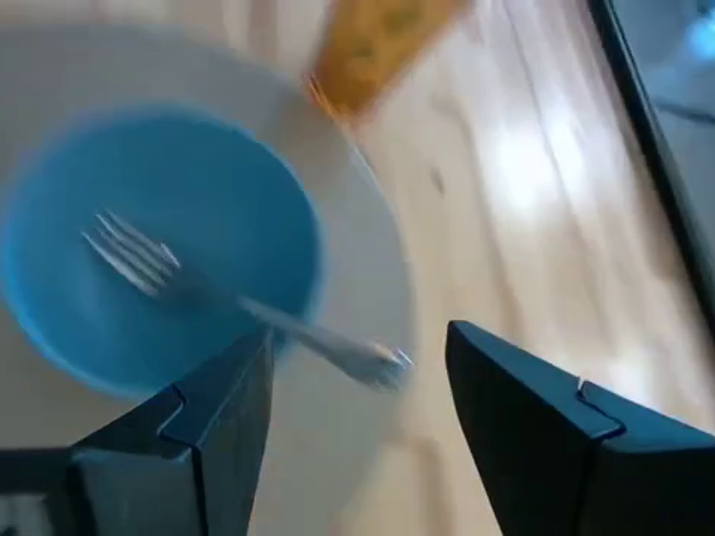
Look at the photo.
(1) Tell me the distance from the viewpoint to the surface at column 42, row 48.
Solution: 30 centimeters.
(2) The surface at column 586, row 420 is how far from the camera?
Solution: 7 centimeters.
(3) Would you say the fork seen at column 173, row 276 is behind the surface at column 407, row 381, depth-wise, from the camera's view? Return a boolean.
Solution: False
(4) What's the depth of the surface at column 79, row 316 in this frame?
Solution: 24 centimeters.
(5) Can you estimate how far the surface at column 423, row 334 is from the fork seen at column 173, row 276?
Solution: 18 centimeters.
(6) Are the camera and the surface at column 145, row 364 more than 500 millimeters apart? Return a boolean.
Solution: False
